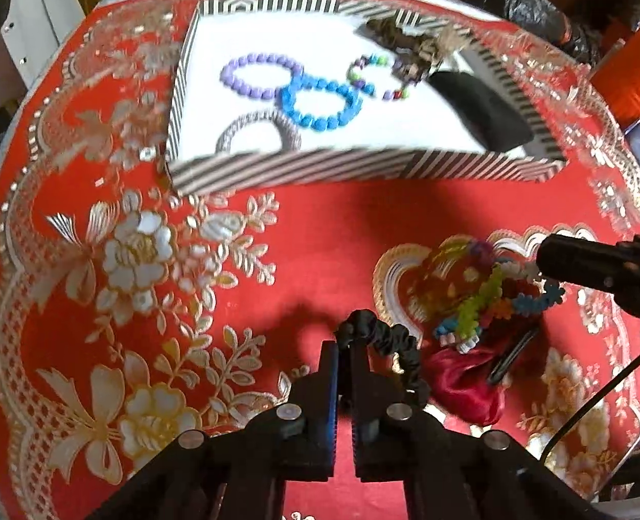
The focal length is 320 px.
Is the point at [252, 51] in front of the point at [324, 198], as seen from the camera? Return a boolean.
False
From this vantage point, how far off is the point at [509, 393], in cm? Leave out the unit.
16.9
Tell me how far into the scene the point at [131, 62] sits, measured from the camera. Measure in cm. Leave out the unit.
22.3
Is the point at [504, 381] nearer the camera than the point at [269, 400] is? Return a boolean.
False
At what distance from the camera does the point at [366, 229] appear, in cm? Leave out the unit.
19.4
